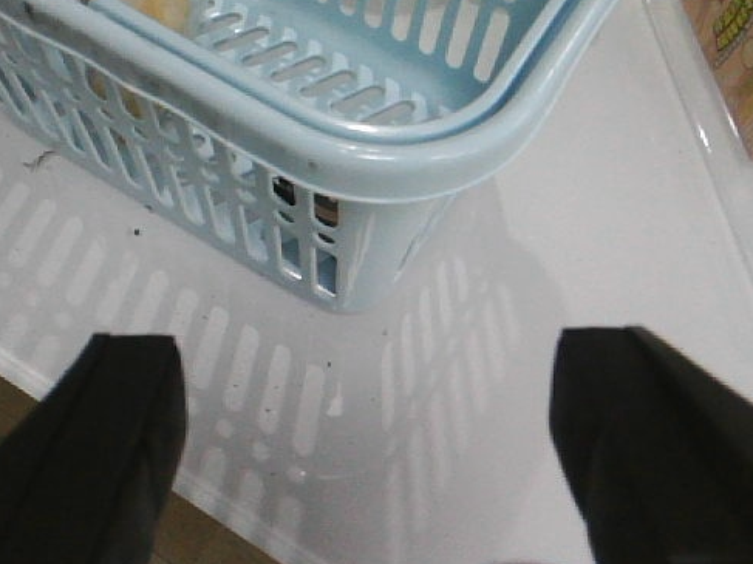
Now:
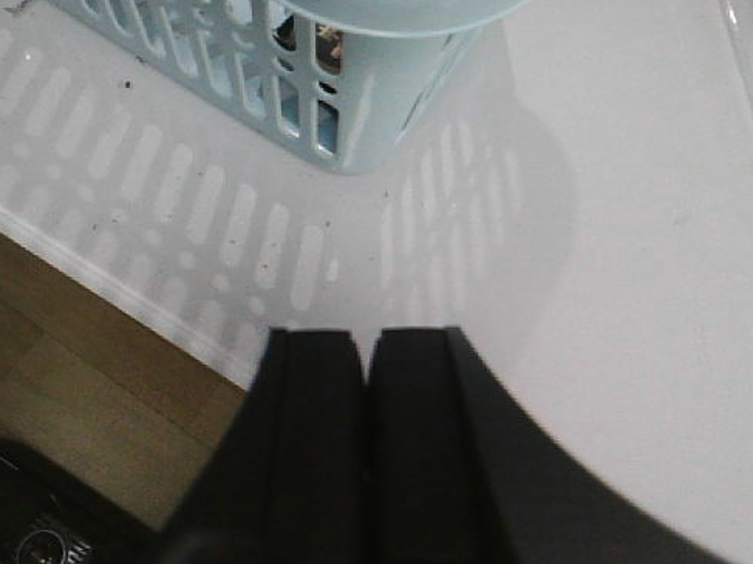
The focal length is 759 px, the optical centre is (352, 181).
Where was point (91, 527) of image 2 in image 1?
out of view
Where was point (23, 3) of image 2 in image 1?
[40, 158]
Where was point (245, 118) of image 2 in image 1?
[248, 261]
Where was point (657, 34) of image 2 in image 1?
[639, 169]
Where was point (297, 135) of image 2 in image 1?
[298, 276]
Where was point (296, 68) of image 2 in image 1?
[295, 220]
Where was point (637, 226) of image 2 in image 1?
hidden
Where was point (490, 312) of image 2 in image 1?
[493, 452]
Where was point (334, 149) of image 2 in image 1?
[334, 290]
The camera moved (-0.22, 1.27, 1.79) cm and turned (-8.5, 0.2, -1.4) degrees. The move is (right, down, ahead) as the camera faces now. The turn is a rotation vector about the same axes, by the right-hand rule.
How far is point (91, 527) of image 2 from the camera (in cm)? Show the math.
Same point in image 1: out of view, so can't triangulate
Depth by eye ~ 98.1 cm
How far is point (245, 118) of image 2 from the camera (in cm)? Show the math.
Same point in image 1: (248, 261)
Lens distortion: small
Corrected for the turn = (248, 261) rotated by (8.5, -0.2, 1.4) degrees = (245, 146)
Parallax in y = 146 - 118 = 28 px
Pixels from centre = 146 - 181 = -35 px
Depth = (focal length * move down - pixels from centre * move ahead) / parallax = (759 * 1.27 - (-35) * 1.79) / 28 = (963.93 - (-62.65)) / 28 = 1026.58 / 28 = 36.7 cm
